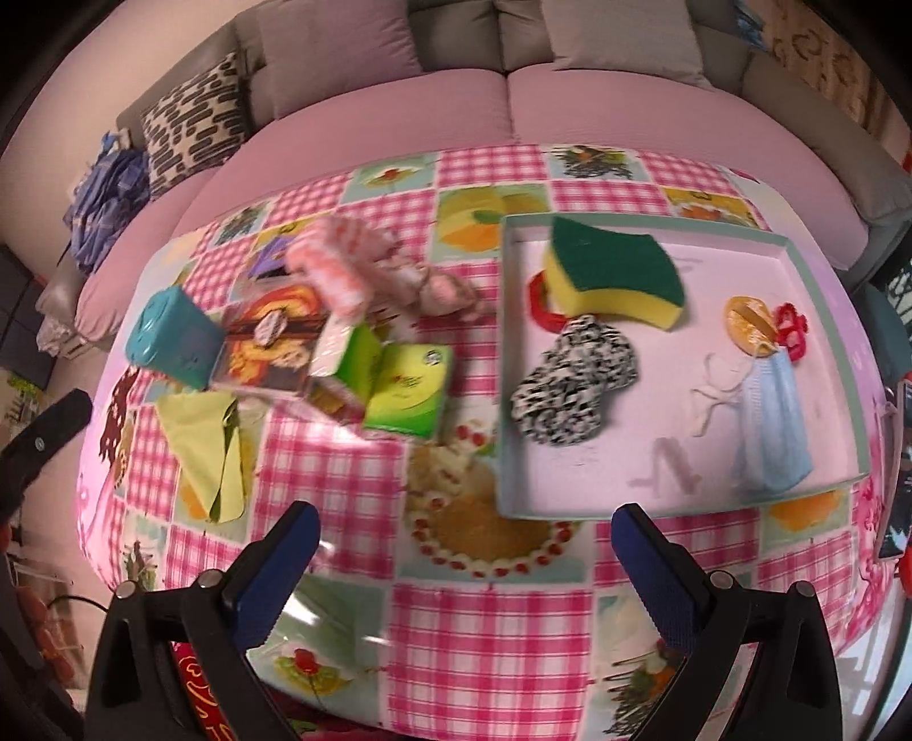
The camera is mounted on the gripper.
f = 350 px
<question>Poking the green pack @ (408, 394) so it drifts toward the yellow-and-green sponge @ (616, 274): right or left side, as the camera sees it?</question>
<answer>left</answer>
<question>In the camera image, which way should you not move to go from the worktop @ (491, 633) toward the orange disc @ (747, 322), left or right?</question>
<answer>left</answer>
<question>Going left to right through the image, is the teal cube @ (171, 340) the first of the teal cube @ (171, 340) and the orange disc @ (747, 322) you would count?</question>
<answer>yes</answer>
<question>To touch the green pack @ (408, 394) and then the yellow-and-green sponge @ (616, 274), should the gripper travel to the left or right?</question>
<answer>right</answer>
